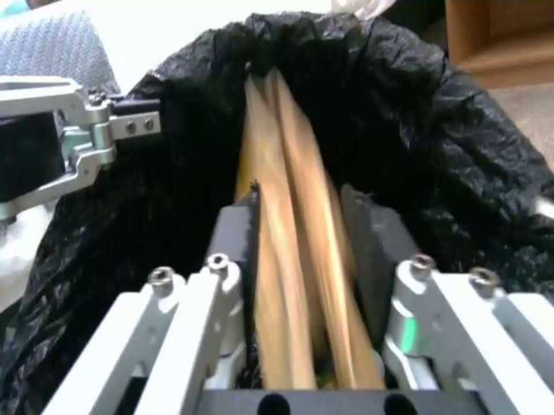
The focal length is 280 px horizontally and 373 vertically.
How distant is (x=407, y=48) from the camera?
0.175 meters

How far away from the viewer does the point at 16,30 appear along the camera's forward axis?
1.299ft

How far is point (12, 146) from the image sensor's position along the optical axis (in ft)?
0.396

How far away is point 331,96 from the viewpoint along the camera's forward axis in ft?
0.661

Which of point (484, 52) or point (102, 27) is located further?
point (484, 52)

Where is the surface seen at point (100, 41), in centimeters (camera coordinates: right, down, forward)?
(-27.7, -19.7, 43.5)

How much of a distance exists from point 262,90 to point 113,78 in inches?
14.22

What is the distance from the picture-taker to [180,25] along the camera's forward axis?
49.6 centimetres

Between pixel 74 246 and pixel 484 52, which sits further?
pixel 484 52

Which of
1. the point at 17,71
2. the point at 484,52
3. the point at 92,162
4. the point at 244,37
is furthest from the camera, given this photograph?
the point at 484,52

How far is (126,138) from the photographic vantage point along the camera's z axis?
162 millimetres

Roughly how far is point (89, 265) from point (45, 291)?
0.073ft

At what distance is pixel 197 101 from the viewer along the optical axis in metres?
0.190

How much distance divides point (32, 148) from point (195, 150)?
9.5 centimetres

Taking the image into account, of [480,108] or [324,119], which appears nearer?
[480,108]

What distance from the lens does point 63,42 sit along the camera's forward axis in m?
0.415

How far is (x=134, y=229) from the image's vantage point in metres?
0.188

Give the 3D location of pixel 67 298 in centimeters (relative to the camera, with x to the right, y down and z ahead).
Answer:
(-11.9, 3.8, 15.7)

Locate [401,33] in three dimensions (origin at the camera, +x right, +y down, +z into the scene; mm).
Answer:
(81, -86, 182)

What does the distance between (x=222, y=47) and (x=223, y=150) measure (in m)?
0.055

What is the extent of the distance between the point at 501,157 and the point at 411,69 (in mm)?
61

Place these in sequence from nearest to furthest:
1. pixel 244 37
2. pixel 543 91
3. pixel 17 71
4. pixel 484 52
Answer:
pixel 244 37 → pixel 17 71 → pixel 543 91 → pixel 484 52

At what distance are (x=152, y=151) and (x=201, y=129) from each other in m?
0.035
